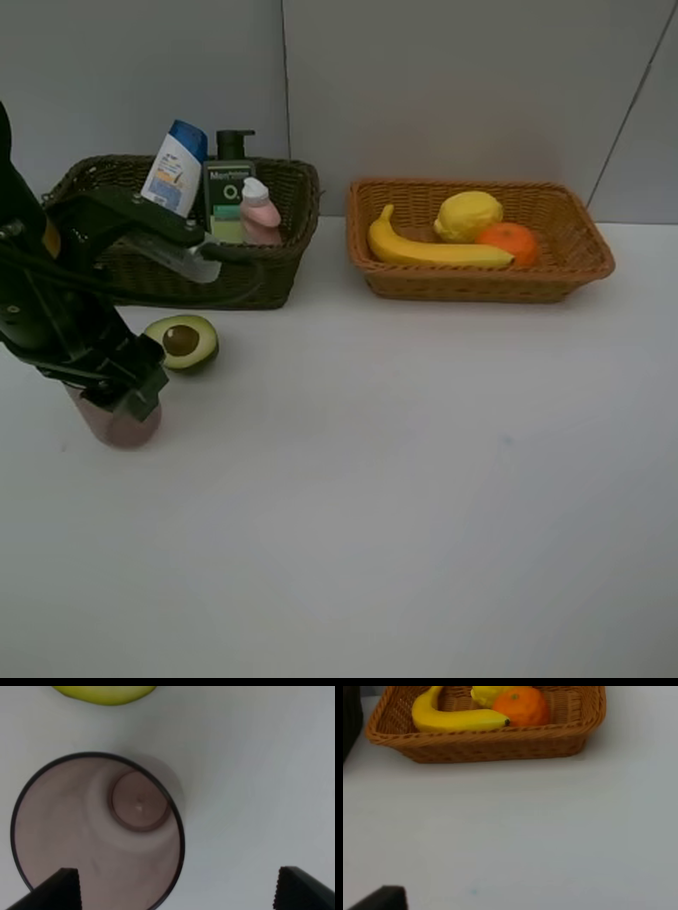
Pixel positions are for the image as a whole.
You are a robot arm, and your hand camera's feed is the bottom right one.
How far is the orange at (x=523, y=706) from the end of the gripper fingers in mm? 439
